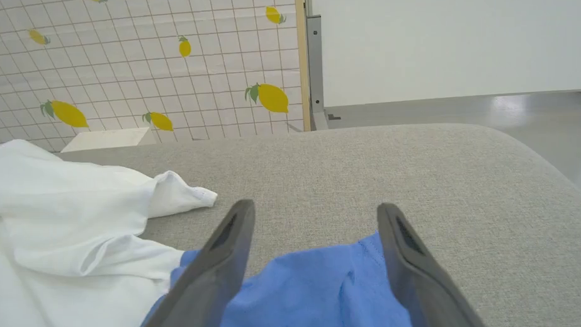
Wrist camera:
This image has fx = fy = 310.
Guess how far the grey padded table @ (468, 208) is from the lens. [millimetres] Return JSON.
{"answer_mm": 280}
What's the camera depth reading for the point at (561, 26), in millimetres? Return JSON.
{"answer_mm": 924}
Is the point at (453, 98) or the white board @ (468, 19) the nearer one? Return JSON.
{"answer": "white board @ (468, 19)"}
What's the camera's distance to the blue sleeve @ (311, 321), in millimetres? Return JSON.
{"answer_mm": 194}
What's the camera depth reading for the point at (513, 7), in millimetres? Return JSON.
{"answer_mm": 900}
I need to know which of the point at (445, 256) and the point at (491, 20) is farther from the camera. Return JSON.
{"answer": "point at (491, 20)"}
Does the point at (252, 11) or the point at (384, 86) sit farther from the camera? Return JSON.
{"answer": "point at (384, 86)"}
